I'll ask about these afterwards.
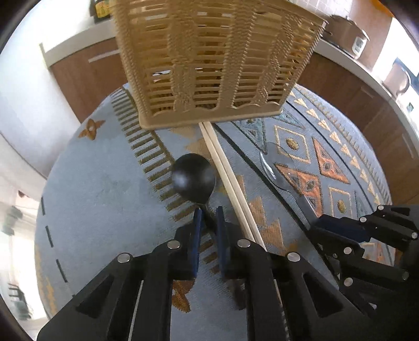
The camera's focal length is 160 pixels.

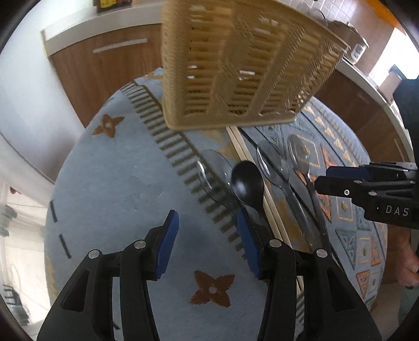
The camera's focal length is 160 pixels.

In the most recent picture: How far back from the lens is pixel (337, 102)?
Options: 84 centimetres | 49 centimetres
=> 49 centimetres
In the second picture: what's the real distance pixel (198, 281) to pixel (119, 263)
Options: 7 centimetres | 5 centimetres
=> 7 centimetres
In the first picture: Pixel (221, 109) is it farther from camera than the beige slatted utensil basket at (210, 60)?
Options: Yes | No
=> Yes
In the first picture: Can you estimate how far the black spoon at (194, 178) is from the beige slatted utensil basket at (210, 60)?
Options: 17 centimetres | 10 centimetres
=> 10 centimetres
